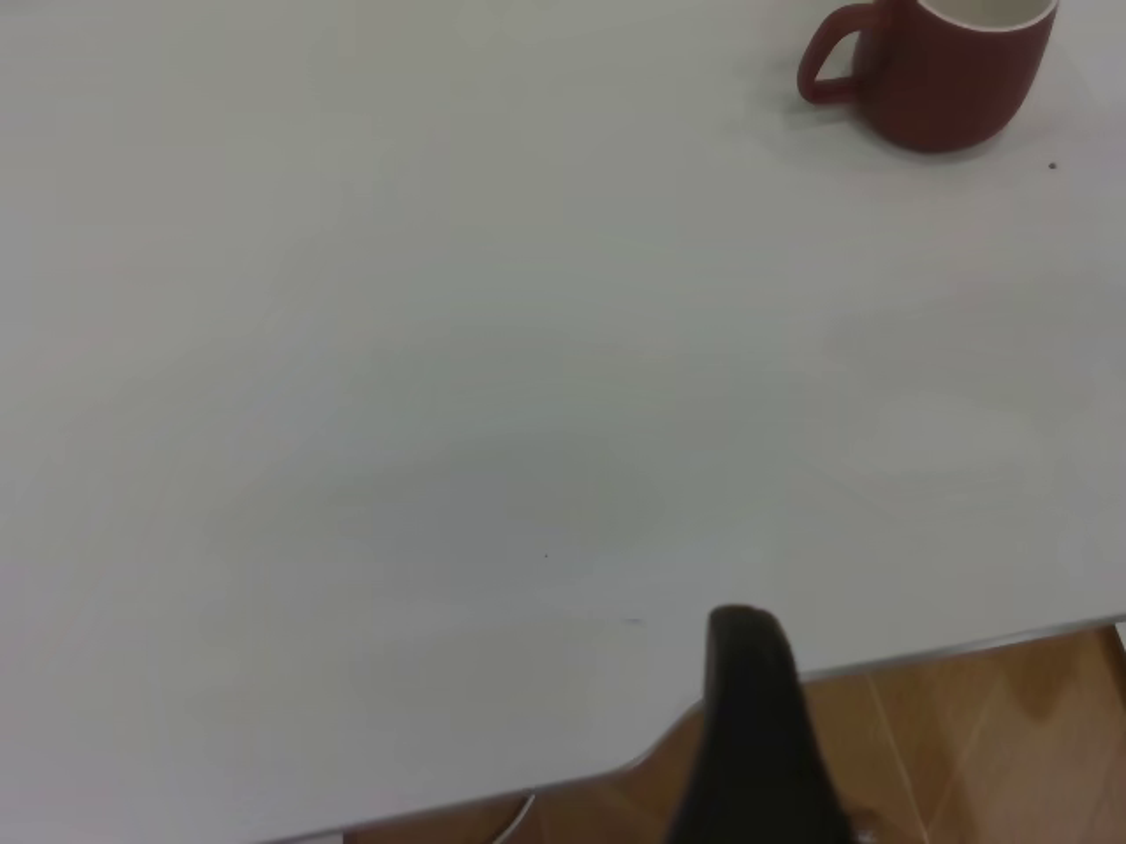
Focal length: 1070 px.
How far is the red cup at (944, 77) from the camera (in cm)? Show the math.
Physical size ≈ 11.7 cm
Edge pixels: (797, 77), (1033, 77)
Size in pixels = 1033 - 797 = 236 px
Distance from the camera = focal length * physical size / size in pixels = 1070 * 11.7 / 236 = 53.0 cm
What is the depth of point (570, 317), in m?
0.549
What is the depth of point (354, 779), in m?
0.454
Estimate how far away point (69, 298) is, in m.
0.553
